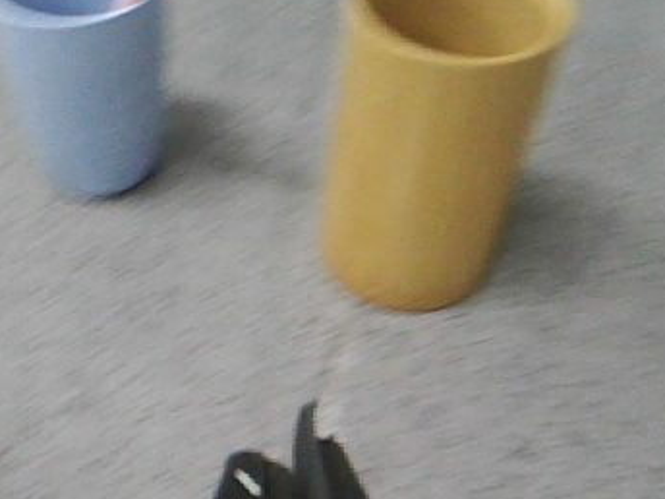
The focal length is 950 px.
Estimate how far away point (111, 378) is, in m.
0.392
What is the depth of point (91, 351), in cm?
40.1
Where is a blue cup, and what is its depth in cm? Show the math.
Pixel: (80, 60)
Opposite edges: (11, 87), (160, 27)
Apparent size = sqrt((160 - 11)^2 + (87 - 27)^2) = 161 px
Actual size ≈ 7.0 cm
Depth = focal length * actual size / apparent size = 950 * 7.0 / 161 = 41.3 cm
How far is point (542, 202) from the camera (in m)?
0.468
